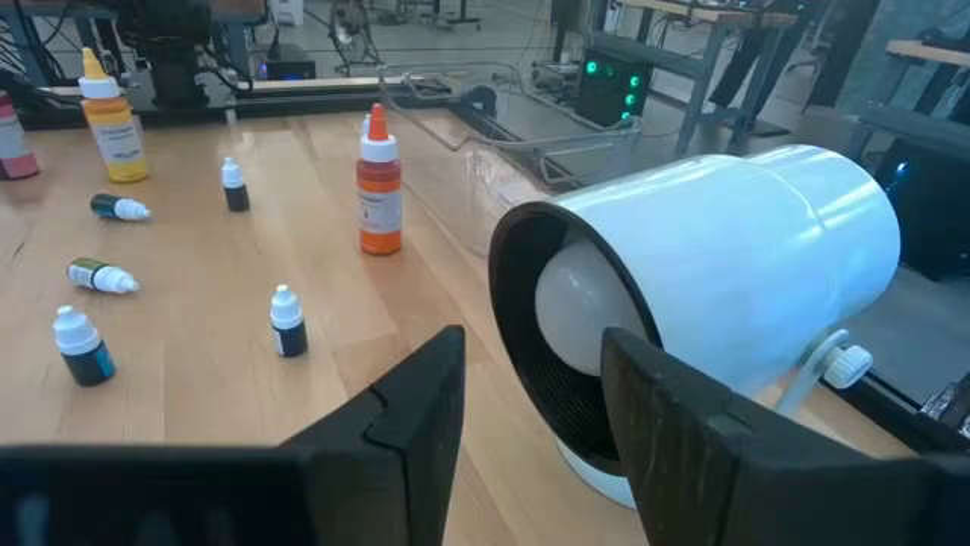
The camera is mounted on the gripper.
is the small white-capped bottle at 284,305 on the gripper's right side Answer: No
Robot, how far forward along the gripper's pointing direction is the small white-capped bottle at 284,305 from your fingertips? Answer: 0.161 meters
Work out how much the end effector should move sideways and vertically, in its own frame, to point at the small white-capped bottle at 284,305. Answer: 0.125 meters to the left, then 0.061 meters down
